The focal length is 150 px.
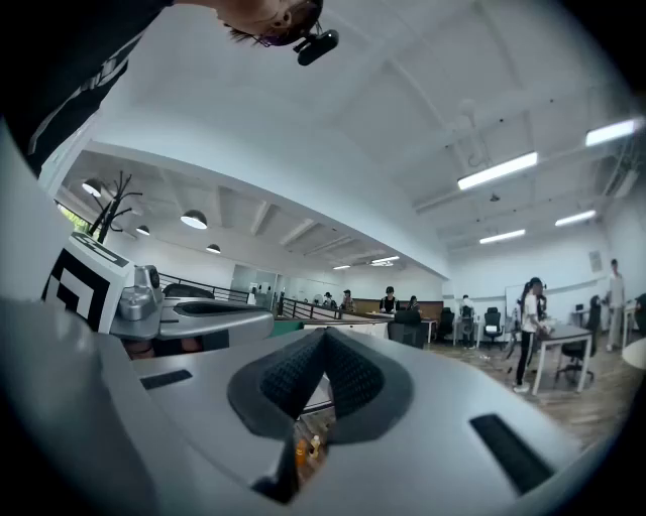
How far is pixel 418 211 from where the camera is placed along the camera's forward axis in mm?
3158

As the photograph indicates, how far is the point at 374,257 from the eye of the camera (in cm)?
599.1

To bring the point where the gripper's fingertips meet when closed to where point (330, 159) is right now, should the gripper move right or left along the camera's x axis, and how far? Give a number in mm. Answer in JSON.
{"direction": "right", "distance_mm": 79}

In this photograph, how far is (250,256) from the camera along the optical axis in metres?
6.000

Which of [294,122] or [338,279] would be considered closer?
[294,122]

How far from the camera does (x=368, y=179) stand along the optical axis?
7.664ft

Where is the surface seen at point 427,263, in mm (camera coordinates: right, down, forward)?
(2349, 225, 3108)

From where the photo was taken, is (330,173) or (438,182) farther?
(438,182)

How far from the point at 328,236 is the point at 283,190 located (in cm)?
419.8

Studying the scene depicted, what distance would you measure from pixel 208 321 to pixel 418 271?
639.6cm

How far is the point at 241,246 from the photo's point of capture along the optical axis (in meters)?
5.852

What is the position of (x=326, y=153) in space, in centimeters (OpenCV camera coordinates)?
(1.7, -138.5, 187.4)

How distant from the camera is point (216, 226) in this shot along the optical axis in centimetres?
536.7

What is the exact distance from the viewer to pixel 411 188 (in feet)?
9.299

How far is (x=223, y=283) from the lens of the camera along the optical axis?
5317 millimetres

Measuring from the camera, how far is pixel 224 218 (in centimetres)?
498.5

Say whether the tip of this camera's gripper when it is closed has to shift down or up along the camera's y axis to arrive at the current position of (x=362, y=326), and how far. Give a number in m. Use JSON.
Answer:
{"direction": "down", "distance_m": 0.778}

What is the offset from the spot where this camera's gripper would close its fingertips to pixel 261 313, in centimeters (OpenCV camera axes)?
(-5.0, 0.1, 1.9)

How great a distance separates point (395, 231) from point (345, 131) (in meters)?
1.866

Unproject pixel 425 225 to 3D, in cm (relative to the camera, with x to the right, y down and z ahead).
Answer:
(253.7, -72.6, 341.3)

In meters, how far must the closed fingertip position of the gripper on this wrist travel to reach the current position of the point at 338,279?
7.124

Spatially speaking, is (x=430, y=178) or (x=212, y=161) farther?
(x=430, y=178)

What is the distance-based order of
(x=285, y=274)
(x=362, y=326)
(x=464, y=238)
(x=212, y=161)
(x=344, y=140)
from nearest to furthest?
(x=212, y=161) → (x=362, y=326) → (x=344, y=140) → (x=464, y=238) → (x=285, y=274)

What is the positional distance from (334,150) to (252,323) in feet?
8.135

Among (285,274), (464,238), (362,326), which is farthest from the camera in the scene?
(285,274)

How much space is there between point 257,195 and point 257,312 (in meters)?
1.572

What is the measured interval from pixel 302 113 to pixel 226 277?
5.977 metres
